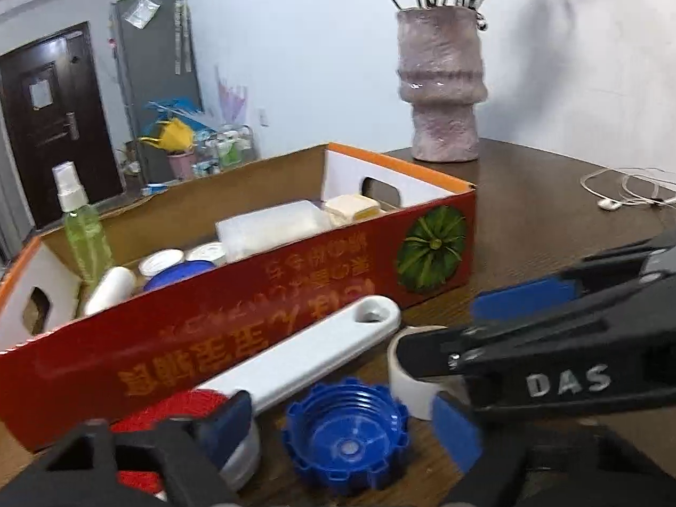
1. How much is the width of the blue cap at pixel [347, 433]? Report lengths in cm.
I'd say 5.1 centimeters.
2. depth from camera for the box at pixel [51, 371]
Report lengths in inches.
Looks like 6.3 inches.
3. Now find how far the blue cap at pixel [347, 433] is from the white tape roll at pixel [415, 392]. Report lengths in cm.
Best guess: 3.6 centimeters.
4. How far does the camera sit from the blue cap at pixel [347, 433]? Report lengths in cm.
The depth is 17.1 centimeters.
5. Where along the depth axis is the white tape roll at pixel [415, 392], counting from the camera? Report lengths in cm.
It's about 17.4 centimeters away.
